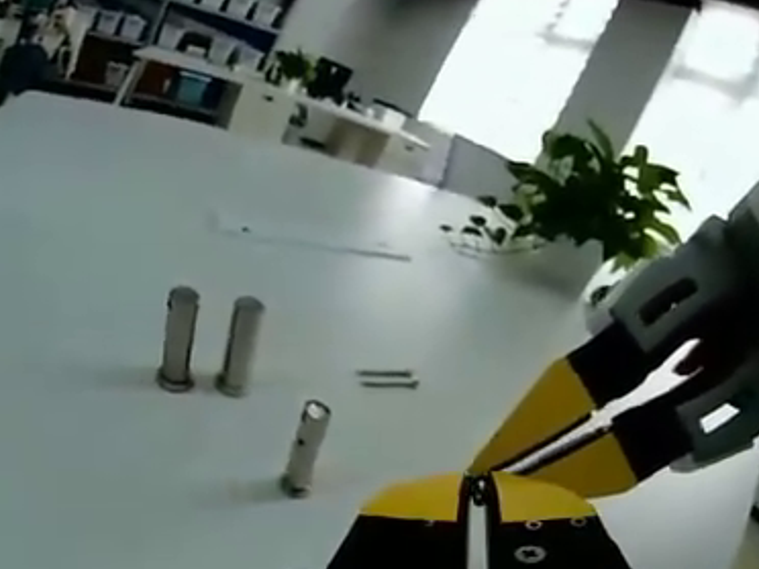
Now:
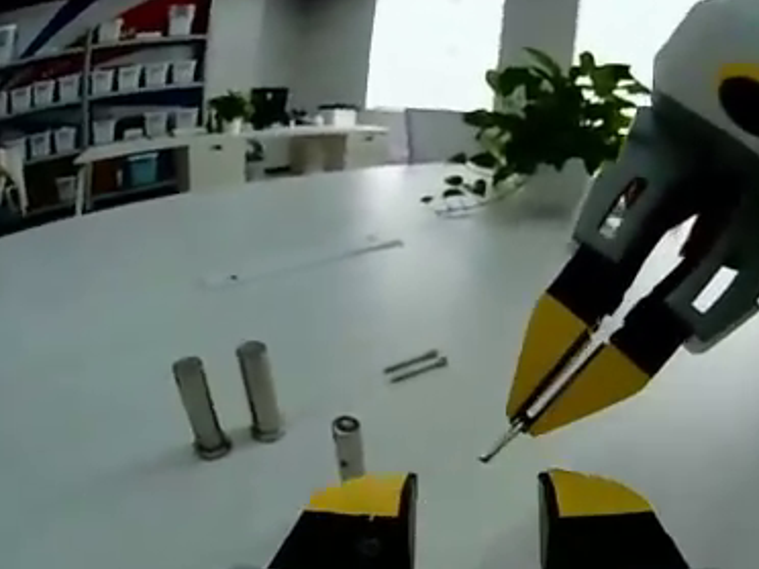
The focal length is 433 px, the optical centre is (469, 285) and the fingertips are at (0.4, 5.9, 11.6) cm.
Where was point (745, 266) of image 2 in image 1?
[754, 402]
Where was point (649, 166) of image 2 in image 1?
[705, 275]
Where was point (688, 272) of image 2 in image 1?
[705, 388]
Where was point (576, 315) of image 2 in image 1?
[588, 391]
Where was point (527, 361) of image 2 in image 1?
[522, 419]
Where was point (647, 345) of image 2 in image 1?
[645, 447]
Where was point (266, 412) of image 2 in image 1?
[239, 368]
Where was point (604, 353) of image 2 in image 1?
[603, 440]
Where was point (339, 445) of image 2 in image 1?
[304, 425]
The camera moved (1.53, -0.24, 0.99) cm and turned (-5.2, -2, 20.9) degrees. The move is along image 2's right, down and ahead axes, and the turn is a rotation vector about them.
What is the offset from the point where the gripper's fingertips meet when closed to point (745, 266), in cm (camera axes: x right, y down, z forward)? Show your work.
Same point in image 1: (754, 402)
Lens distortion: too large to triangulate
Depth by eye: about 13.1 cm
Right of the camera: about 9.8 cm
Down from the camera: about -0.7 cm
From the fingertips = (right, down, depth) - fingertips = (9.8, -0.7, 13.1) - (0.4, 5.9, 11.6) = (9.4, -6.6, 1.5) cm
Between the fingers? no
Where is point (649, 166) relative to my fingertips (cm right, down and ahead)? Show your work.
Same point in image 1: (705, 275)
Lens distortion: too large to triangulate
Depth by eye: about 14.8 cm
Right of the camera: about 6.8 cm
Down from the camera: about -4.5 cm
From the fingertips = (right, down, depth) - fingertips = (6.8, -4.5, 14.8) - (0.4, 5.9, 11.6) = (6.4, -10.4, 3.2) cm
Between the fingers? no
